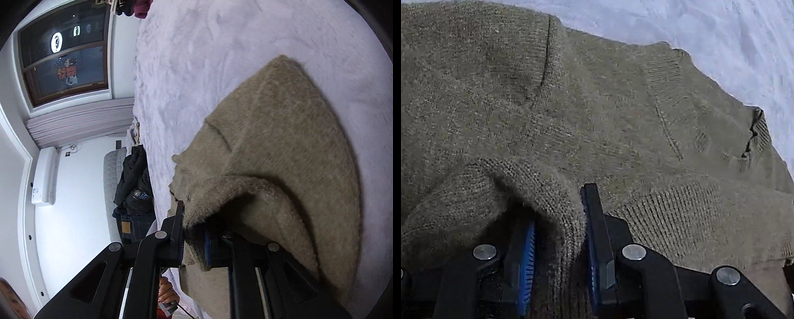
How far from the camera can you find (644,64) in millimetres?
183

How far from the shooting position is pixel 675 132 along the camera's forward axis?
0.635 feet

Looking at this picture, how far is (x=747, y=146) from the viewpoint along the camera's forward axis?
0.859 feet

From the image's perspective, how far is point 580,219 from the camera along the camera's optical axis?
0.10 m

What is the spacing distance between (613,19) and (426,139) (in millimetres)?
134

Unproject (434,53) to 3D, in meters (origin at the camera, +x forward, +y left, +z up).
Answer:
(0.101, 0.063, 0.040)

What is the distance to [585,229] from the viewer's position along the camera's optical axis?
94mm

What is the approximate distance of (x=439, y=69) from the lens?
102mm

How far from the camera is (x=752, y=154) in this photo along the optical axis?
26.8 centimetres

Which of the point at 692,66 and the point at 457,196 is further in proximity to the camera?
the point at 692,66

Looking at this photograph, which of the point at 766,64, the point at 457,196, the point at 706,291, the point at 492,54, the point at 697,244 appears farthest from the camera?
the point at 766,64

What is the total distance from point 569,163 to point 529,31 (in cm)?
6.2

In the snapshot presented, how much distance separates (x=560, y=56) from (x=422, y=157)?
7.7 cm

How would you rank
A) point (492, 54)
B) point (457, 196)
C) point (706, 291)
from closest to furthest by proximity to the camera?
1. point (706, 291)
2. point (457, 196)
3. point (492, 54)

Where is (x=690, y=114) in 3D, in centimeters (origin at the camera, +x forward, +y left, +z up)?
(20.6, -6.5, 3.0)

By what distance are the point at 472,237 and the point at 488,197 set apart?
15 mm

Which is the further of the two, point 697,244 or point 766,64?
point 766,64

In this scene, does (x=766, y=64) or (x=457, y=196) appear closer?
(x=457, y=196)

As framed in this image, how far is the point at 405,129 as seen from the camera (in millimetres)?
91

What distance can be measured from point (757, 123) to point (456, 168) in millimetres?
273

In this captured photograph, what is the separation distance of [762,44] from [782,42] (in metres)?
0.14

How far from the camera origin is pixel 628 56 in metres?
0.18

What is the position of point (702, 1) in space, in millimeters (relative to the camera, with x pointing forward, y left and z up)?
(249, -104, 143)
